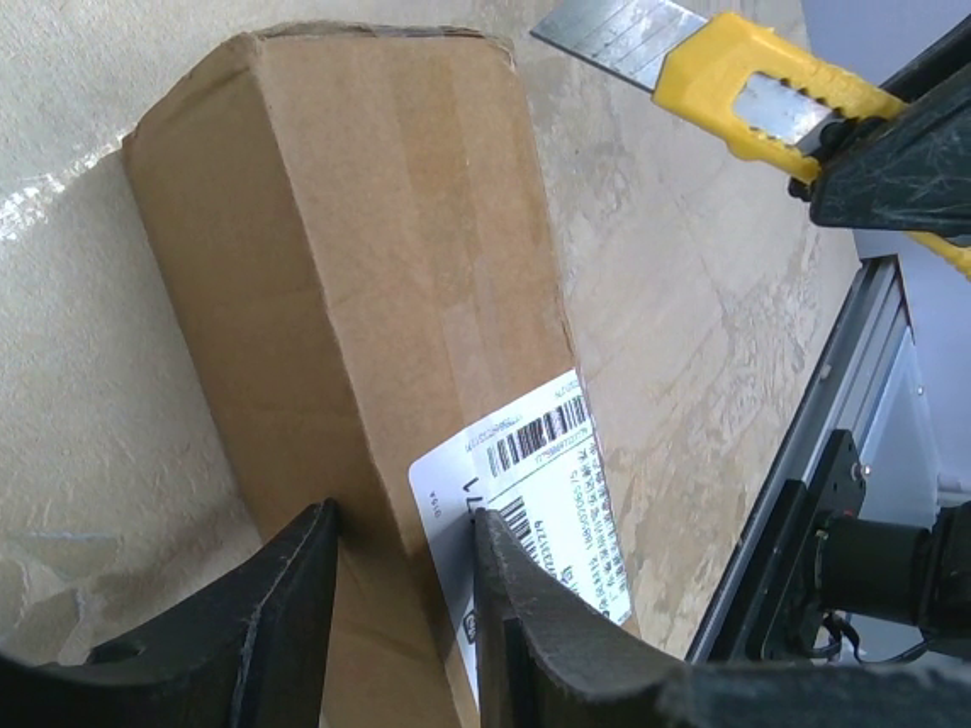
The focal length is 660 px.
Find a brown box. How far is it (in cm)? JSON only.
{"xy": [338, 187], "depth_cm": 11.9}
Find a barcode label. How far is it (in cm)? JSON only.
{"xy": [566, 416], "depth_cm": 16.7}
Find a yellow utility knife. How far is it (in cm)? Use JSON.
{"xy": [730, 77], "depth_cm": 14.6}
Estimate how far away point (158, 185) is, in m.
0.15
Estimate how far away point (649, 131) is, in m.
0.32
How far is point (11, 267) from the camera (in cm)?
14.6
